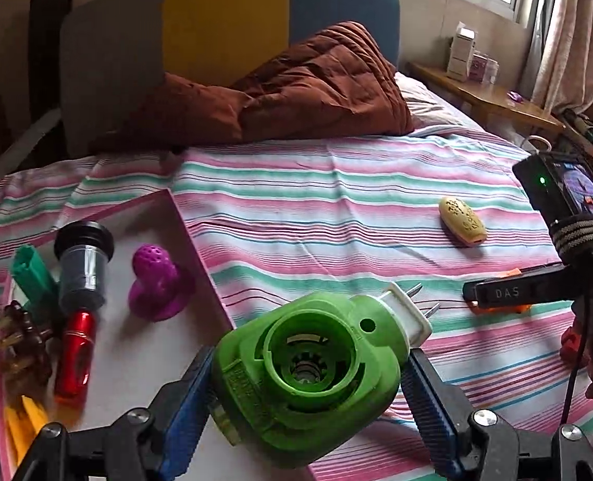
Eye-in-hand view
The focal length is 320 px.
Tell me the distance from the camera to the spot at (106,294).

It's roughly 23.8cm from the lens.

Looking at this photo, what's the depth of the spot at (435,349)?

22.1cm or so.

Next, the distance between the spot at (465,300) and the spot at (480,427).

~23.2cm

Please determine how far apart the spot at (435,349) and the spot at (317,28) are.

approx 95.7cm

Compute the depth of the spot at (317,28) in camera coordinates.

I'd say 82.8cm.

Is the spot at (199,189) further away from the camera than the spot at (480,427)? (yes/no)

Yes

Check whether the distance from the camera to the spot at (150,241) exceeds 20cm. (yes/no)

Yes

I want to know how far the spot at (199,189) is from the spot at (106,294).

Roughly 16.1cm.

